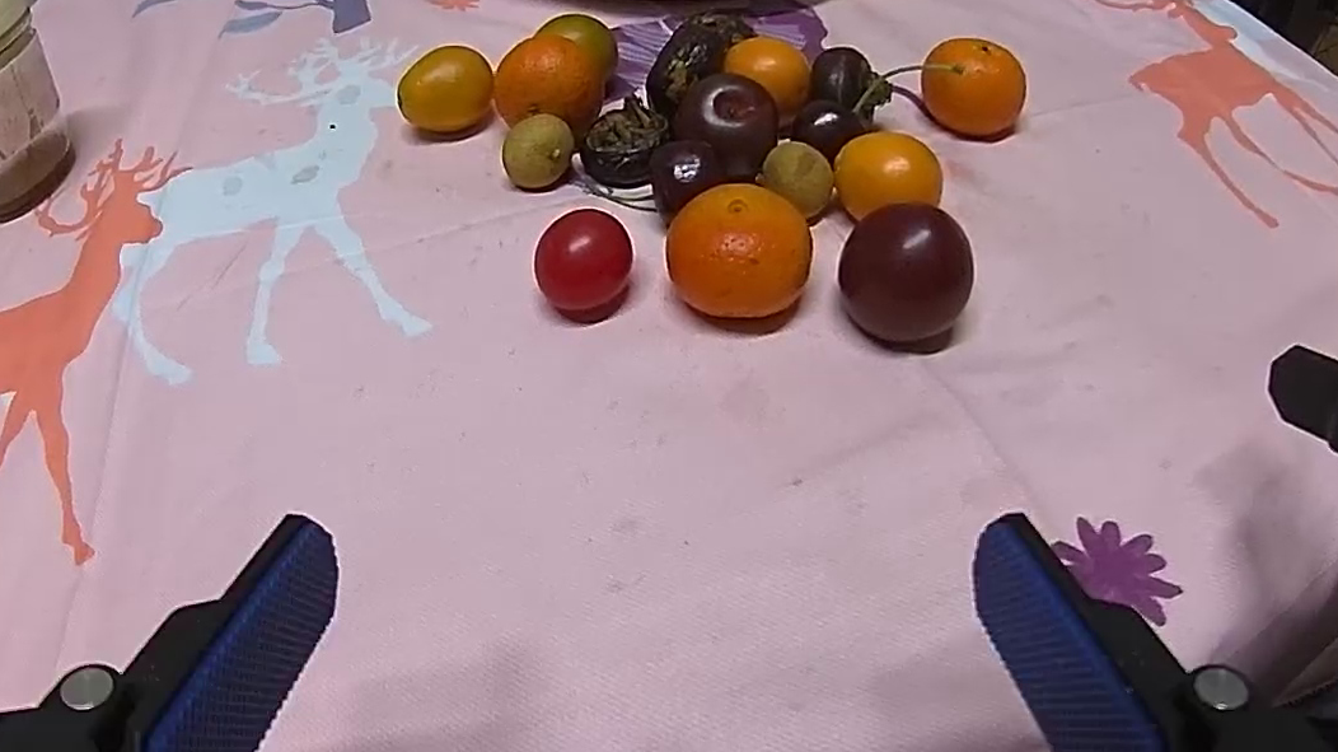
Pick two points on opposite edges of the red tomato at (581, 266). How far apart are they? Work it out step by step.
Actual size ≈ 3.0 cm
Edges: (533, 266), (634, 266)
Size in the image = 634 - 533 = 101 px
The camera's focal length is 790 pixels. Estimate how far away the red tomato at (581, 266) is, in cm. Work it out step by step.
Distance from the camera = focal length * actual size / size in the image = 790 * 3.0 / 101 = 23.5 cm
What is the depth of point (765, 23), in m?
0.381
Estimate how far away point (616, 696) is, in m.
0.150
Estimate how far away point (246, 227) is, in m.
0.281
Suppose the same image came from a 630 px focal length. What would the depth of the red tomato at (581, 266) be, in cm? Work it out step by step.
Distance from the camera = focal length * actual size / size in the image = 630 * 3.0 / 101 = 18.7 cm
